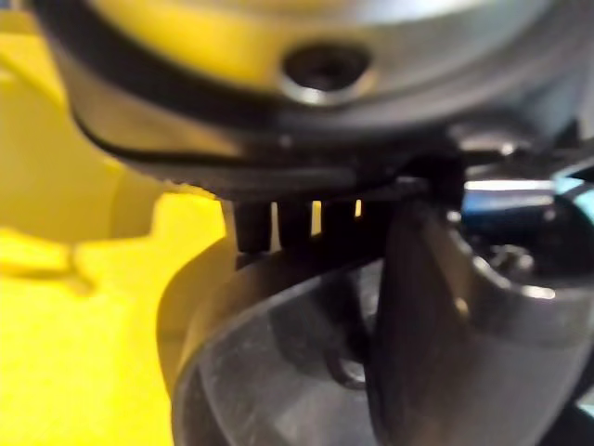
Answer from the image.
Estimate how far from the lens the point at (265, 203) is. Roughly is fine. Roughly 10 centimeters
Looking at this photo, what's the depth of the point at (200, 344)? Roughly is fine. Roughly 7 centimeters
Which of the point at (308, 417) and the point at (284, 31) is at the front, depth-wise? The point at (284, 31)
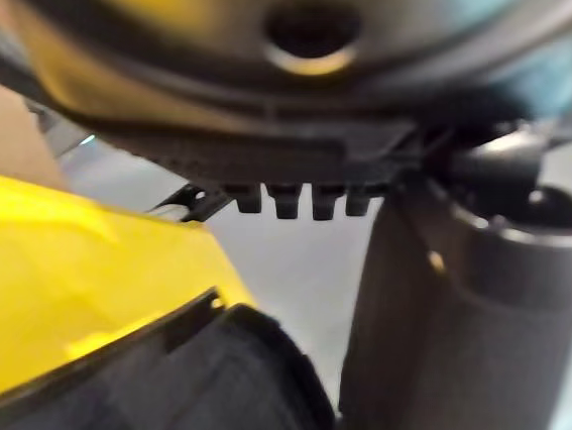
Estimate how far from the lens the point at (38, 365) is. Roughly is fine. Roughly 9 centimeters
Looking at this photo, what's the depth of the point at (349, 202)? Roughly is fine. Roughly 11 centimeters
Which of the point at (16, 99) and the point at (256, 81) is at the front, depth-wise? The point at (256, 81)
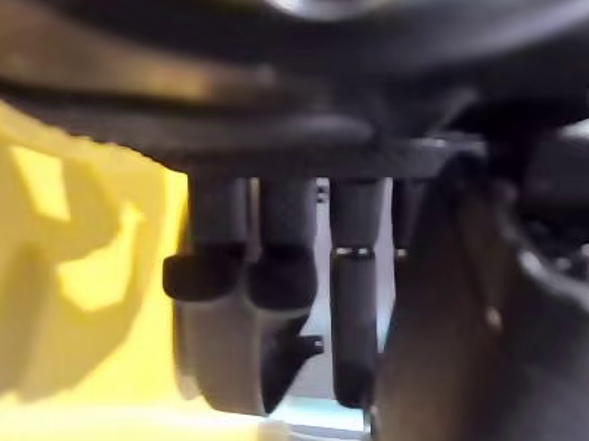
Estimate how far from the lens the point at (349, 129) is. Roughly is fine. Roughly 6 centimeters
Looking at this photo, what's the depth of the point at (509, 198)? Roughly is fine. Roughly 5 centimeters
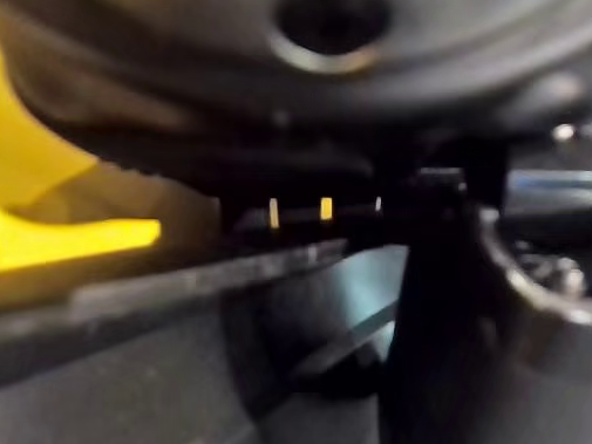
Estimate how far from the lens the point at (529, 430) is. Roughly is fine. Roughly 5 centimeters
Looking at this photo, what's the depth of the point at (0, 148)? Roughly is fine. Roughly 7 centimeters
